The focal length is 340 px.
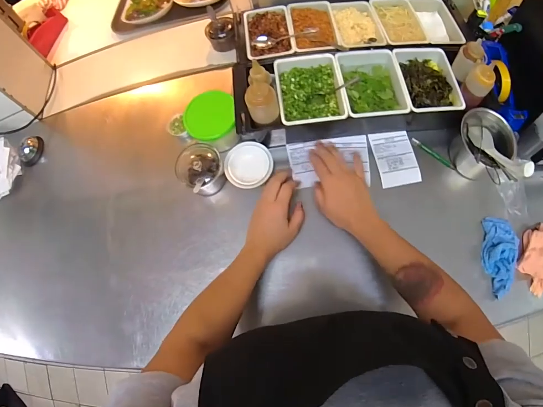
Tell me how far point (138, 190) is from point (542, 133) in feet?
2.58

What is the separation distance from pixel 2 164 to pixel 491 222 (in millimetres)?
1081

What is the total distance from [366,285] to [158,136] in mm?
507

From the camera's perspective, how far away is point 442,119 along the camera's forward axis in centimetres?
61.2

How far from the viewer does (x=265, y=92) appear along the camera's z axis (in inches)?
19.79

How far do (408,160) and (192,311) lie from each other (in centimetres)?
46.0

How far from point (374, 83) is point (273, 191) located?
11.12 inches

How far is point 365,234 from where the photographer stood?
49.8 centimetres

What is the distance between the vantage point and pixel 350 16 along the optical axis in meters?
0.62

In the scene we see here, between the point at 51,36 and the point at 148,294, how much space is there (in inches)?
34.31

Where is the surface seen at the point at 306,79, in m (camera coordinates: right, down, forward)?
(0.066, -0.233, 0.613)

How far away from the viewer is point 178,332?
0.37 meters

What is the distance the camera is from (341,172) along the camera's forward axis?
0.55 m

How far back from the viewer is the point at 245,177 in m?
0.61

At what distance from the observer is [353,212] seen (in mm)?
520

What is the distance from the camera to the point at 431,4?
604mm

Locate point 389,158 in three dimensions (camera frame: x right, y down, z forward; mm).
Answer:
(219, -83, 605)

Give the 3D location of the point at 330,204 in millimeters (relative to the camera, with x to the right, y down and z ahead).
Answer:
(94, 1, 540)
